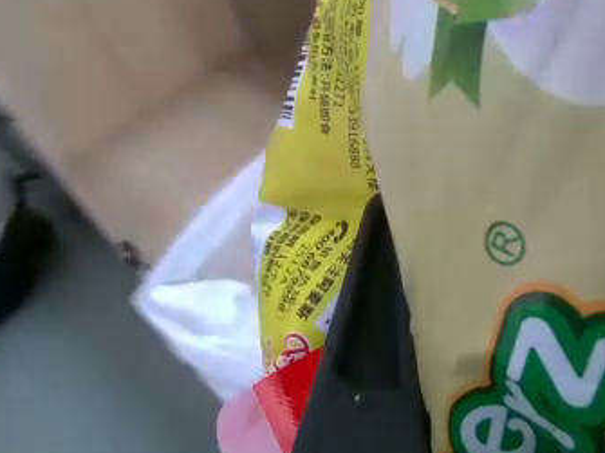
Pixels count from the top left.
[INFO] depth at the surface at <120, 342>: 1.55 meters
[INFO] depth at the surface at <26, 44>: 0.80 meters
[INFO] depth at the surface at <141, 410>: 1.39 meters
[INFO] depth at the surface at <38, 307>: 1.73 meters
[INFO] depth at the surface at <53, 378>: 1.55 meters
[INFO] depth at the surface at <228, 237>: 0.54 meters
